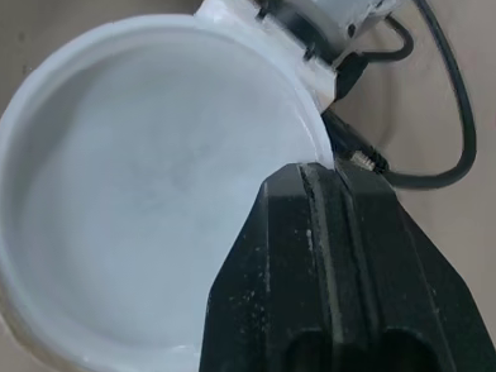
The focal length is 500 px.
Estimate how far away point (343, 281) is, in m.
0.062
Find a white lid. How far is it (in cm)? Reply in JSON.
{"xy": [136, 148], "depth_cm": 10.2}
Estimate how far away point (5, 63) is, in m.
0.225
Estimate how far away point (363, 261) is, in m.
0.064
